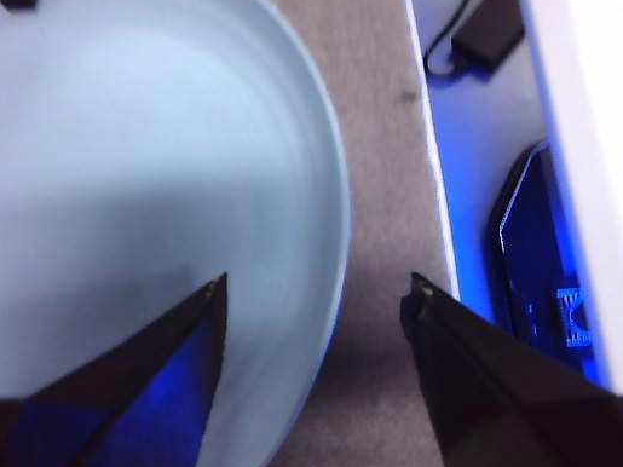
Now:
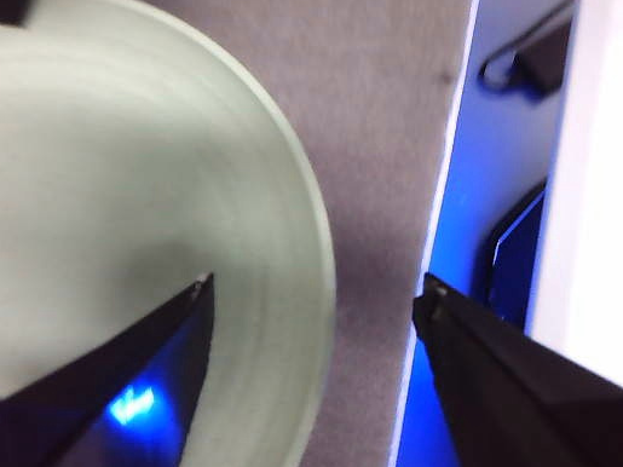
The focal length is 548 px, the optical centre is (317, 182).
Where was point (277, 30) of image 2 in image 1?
hidden
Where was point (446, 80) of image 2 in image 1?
[410, 98]
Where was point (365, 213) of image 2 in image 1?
[373, 274]
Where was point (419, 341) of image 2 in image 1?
hidden
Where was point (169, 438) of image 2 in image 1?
on the gripper
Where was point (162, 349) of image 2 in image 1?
on the gripper
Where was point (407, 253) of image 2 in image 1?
hidden
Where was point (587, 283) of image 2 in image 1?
out of view
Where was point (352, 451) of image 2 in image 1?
out of view
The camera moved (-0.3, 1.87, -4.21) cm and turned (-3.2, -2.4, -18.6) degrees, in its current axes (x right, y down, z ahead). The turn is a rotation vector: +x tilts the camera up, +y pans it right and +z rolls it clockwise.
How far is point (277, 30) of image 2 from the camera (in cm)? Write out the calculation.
In image 1: hidden, so can't triangulate
Estimated depth ≈ 32.9 cm
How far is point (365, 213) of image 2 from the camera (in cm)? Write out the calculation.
In image 1: (373, 274)
Lens distortion: small
Without the rotation = (373, 274) rotated by (3.2, 2.4, 18.6) degrees = (368, 260)
Shift in y = 260 − 213 = 47 px
Pixels from centre = 260 − 182 = 78 px
Depth = (focal length × move down − pixels from centre × move ahead) / shift = (548 × 1.87 − 78 × (-4.21)) / 47 = (1024.76 − (-328.38)) / 47 = 1353.14 / 47 = 28.8 cm
